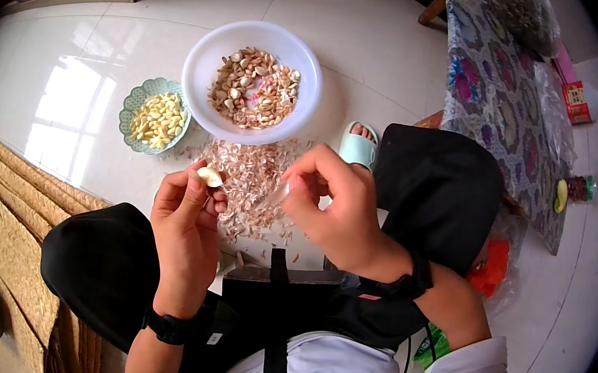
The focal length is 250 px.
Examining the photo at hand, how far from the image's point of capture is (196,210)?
0.200 metres

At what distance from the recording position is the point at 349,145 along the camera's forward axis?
2.075 feet

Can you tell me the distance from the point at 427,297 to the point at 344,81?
0.616 meters

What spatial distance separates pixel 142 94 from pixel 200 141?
0.223 metres

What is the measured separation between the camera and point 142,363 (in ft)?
0.576

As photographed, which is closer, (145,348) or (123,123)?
(145,348)

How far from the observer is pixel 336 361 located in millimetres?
264

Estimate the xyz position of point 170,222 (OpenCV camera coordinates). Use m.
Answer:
(-0.109, 0.031, 0.189)

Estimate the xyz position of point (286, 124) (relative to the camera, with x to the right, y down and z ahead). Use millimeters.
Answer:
(-28, -150, 588)

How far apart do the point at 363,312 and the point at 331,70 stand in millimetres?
621

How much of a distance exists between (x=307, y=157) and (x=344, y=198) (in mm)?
39

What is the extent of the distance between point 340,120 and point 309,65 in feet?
0.567

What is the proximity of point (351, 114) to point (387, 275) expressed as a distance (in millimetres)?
561

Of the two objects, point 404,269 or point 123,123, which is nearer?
point 404,269

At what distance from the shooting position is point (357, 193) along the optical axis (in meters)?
0.162

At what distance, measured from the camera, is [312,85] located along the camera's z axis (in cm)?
58.4

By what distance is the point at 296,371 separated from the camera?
0.254 meters

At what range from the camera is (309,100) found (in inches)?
23.01

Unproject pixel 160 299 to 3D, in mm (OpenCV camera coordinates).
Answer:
(-126, 109, 188)

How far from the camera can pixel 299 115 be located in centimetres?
58.2
